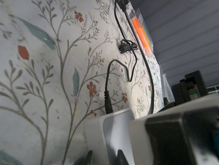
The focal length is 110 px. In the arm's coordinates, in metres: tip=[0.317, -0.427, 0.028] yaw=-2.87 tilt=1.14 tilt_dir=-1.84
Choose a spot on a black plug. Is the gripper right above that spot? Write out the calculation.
Black plug: at (108, 106)
Spot straight below the gripper: (104, 157)
Offset right in the picture ~ 0.017 m
Offset up in the picture ~ 0.050 m
Picture right, in the arm's axes = (cos(yaw), sin(yaw)) = (cos(-2.87), sin(-2.87)) = (-0.963, -0.268)
Picture up, in the arm's axes = (-sin(yaw), cos(yaw)) = (0.268, -0.963)
Move = offset right * picture right + offset up * picture up = 0.017 * (-0.963, -0.268) + 0.050 * (0.268, -0.963) = (-0.003, -0.053) m
Goal = tip + move = (0.317, -0.427) + (-0.003, -0.053) = (0.314, -0.480) m
Length of the move = sqrt((-0.003)**2 + (-0.053)**2) = 0.053 m
Lined up (within 0.02 m)? 0.053 >= 0.02, so no
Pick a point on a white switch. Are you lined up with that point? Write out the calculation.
White switch: at (114, 127)
Spot straight below the gripper: (104, 157)
Offset right in the picture ~ 0.005 m
Offset up in the picture ~ 0.023 m
Picture right, in the arm's axes = (cos(yaw), sin(yaw)) = (cos(-2.87), sin(-2.87)) = (-0.963, -0.268)
Picture up, in the arm's axes = (-sin(yaw), cos(yaw)) = (0.268, -0.963)
Move = offset right * picture right + offset up * picture up = 0.005 * (-0.963, -0.268) + 0.023 * (0.268, -0.963) = (0.001, -0.023) m
Goal = tip + move = (0.317, -0.427) + (0.001, -0.023) = (0.318, -0.450) m
Length of the move = sqrt(0.001**2 + (-0.023)**2) = 0.023 m
Lined up (within 0.02 m)? 0.023 >= 0.02, so no
